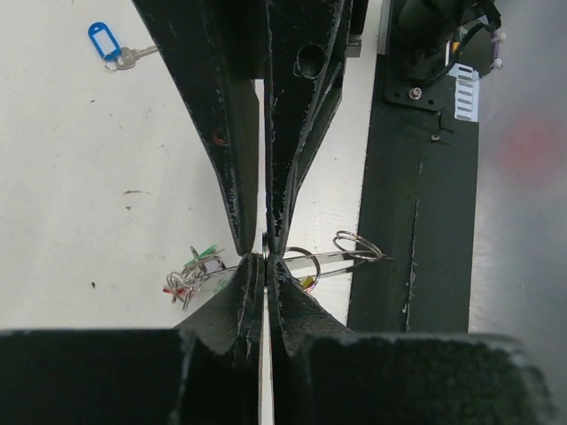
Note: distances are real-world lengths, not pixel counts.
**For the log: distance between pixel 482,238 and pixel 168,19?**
around 41.4 centimetres

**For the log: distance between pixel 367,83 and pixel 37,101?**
around 35.4 centimetres

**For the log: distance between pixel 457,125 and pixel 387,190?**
around 12.2 centimetres

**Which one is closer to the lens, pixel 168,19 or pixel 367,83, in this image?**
pixel 168,19

